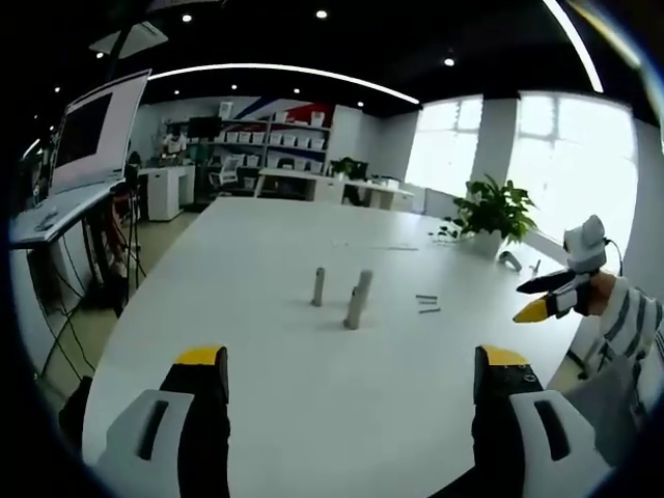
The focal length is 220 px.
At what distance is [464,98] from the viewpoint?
100.20 inches

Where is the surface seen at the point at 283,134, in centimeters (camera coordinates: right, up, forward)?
(-146.9, 279.1, 445.6)

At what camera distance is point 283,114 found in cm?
422.1

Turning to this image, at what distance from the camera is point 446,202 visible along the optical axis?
1760 millimetres

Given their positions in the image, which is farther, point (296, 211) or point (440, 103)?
point (440, 103)

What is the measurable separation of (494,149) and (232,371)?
127.95 inches

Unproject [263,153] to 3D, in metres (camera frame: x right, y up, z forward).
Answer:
(-1.907, 2.301, 4.392)

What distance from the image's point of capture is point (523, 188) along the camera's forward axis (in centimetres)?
189.3

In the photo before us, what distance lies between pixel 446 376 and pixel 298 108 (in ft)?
18.93

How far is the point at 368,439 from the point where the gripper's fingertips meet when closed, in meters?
0.13

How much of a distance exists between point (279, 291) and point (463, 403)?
0.34 metres

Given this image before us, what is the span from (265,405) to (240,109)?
19.072ft

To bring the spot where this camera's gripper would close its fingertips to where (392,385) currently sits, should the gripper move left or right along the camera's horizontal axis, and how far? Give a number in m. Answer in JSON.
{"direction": "right", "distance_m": 0.051}

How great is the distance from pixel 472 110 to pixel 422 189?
175.4cm

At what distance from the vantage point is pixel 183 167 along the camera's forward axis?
2.53 metres

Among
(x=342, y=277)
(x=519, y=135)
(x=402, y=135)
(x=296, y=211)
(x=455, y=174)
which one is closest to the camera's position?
(x=342, y=277)

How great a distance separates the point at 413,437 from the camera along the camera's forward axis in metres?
0.16

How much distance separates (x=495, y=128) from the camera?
6.919ft

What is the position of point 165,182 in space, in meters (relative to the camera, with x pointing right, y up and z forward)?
(-2.474, 0.983, 2.131)

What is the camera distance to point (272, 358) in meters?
0.23

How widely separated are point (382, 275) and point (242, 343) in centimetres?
34.0

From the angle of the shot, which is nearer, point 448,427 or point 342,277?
point 448,427

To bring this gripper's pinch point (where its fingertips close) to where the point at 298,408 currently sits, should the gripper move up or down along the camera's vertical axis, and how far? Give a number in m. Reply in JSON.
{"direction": "down", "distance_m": 0.098}

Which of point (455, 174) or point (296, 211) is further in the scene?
point (455, 174)

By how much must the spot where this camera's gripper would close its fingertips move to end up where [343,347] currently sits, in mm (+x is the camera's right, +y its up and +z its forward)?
(-7, -66, 162)

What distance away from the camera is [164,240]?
186.3 cm

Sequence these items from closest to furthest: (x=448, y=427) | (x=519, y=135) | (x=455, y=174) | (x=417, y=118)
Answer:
(x=448, y=427)
(x=519, y=135)
(x=455, y=174)
(x=417, y=118)
